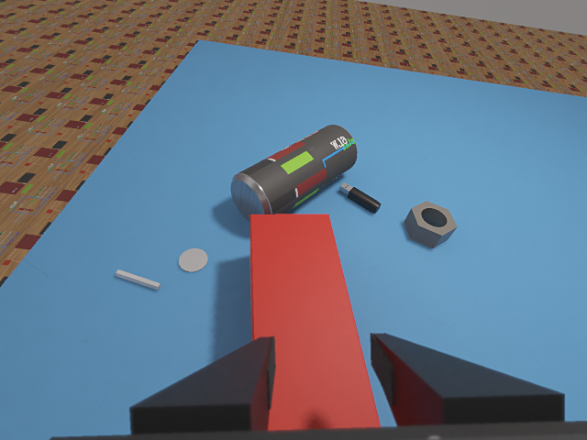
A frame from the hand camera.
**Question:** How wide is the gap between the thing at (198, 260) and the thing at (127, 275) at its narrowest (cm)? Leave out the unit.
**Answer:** 1.9

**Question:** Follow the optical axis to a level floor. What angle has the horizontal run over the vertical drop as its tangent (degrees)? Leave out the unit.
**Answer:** 42

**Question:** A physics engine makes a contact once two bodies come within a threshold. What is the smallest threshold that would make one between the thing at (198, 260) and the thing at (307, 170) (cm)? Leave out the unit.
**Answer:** 4.9

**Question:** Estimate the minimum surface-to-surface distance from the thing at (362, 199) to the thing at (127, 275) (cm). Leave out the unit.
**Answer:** 19.4

